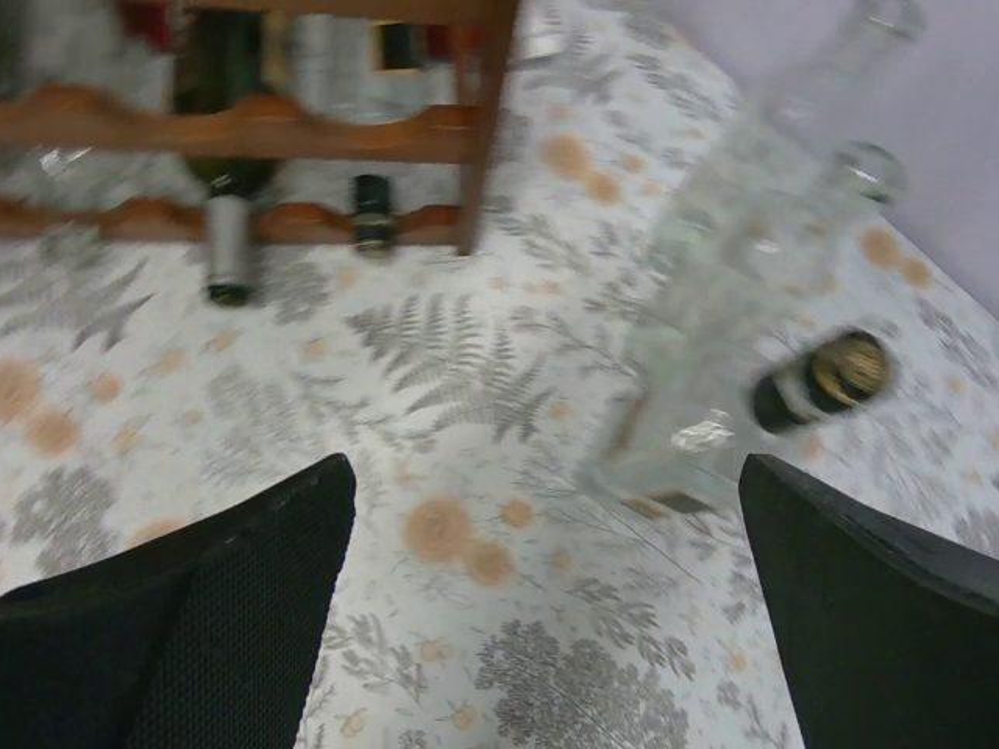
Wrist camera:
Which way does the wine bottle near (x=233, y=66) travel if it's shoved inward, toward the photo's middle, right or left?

Right.

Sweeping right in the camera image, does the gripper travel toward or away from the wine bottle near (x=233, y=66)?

Away from.

